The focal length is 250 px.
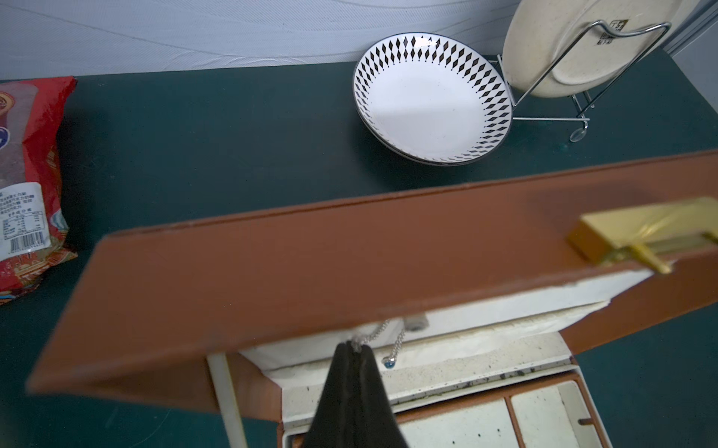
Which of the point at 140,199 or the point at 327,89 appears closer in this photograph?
the point at 140,199

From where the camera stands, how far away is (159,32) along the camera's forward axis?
1.004ft

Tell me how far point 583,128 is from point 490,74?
6.00 inches

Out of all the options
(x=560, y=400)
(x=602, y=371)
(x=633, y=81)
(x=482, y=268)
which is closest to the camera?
(x=482, y=268)

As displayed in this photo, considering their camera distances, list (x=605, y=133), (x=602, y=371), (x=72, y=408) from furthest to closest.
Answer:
1. (x=605, y=133)
2. (x=602, y=371)
3. (x=72, y=408)

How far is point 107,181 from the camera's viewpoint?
0.926 ft

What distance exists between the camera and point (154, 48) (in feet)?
1.052

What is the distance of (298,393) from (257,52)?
0.391m

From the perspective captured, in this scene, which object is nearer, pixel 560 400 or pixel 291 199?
pixel 560 400

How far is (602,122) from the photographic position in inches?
14.47

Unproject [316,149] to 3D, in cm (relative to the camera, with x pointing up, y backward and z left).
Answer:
(8.0, -31.8, 4.8)

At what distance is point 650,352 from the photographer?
0.255 meters

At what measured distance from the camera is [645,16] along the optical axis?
0.236m

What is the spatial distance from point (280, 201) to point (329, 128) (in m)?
0.113

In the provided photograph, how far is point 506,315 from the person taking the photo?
14.5 cm

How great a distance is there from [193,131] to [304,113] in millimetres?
139

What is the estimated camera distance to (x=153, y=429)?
20.7 cm

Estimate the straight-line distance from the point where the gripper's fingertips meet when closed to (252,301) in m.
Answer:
0.065

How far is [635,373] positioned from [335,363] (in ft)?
1.124

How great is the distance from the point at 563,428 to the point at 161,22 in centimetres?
53.7

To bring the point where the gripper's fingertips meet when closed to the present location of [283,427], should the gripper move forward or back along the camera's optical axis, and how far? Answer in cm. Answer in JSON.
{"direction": "forward", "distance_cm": 7.3}

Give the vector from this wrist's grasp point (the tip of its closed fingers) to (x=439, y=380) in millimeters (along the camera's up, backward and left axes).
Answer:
(-60, -85, -61)

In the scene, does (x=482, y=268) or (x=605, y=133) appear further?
(x=605, y=133)

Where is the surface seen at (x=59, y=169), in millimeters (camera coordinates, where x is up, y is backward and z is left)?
(49, -279, 329)

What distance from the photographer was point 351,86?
1.180 feet

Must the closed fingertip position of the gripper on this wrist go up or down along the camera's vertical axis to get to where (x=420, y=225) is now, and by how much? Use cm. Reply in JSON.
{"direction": "up", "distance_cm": 4.9}

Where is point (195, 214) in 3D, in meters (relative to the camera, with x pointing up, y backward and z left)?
(0.003, -0.276, 0.175)
